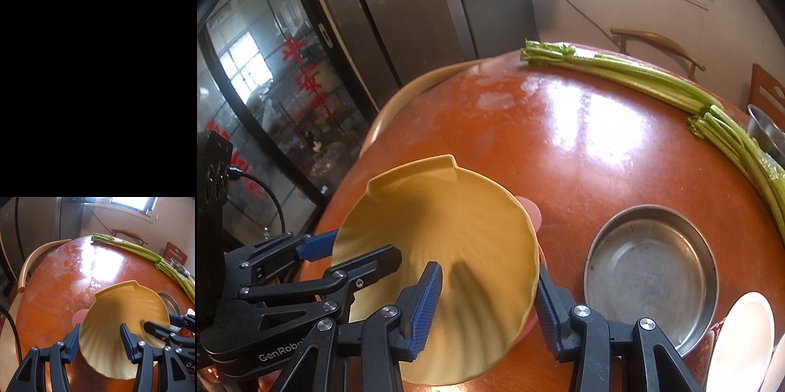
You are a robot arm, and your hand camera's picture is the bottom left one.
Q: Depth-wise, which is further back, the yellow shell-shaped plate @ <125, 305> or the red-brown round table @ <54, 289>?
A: red-brown round table
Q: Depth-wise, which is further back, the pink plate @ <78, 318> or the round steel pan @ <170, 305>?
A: round steel pan
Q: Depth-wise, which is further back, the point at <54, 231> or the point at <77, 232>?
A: point at <77, 232>
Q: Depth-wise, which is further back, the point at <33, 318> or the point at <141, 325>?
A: point at <33, 318>
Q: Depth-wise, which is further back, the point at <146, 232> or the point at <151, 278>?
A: point at <146, 232>
